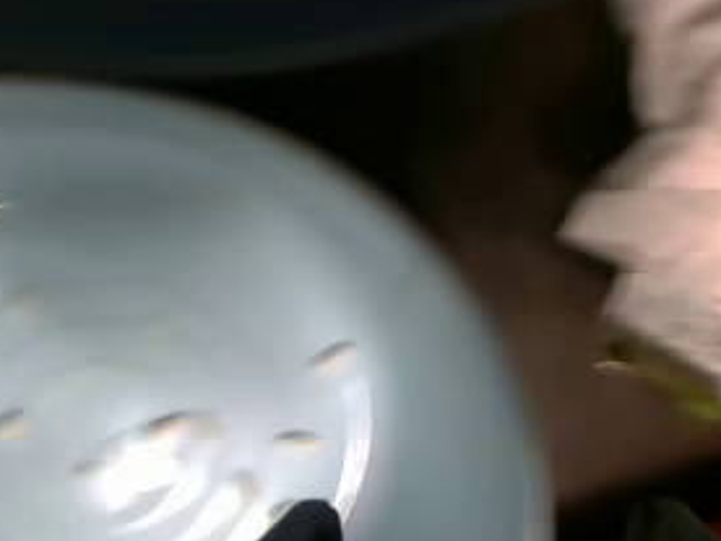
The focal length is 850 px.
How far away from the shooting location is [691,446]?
16.8cm

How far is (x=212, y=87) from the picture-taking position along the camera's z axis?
0.14 meters

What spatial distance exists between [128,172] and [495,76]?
0.204ft

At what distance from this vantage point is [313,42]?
0.09 m

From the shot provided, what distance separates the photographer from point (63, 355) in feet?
0.47

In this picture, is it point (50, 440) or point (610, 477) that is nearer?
point (50, 440)

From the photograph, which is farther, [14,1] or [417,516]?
[417,516]

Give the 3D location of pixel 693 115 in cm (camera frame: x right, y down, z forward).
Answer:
(5.3, -2.5, 12.7)

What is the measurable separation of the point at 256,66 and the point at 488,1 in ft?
0.09

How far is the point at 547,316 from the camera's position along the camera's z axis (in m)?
0.16

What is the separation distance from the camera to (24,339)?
0.14m

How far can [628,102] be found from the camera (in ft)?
0.49

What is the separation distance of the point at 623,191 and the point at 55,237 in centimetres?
8.8

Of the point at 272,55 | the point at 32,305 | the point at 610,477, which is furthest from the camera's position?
the point at 610,477

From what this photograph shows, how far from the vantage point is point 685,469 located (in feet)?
0.56

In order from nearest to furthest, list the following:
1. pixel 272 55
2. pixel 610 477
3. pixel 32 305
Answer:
1. pixel 272 55
2. pixel 32 305
3. pixel 610 477

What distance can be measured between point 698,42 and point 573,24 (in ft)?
0.08

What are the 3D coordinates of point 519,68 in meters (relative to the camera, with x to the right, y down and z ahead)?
(0.028, -0.036, 0.146)

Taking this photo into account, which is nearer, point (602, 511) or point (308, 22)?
point (308, 22)

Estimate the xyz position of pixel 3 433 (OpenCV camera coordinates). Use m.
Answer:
(-0.056, 0.026, 0.145)

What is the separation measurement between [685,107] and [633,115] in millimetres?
23

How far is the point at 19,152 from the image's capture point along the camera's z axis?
0.13 meters

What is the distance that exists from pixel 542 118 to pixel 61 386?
0.301ft
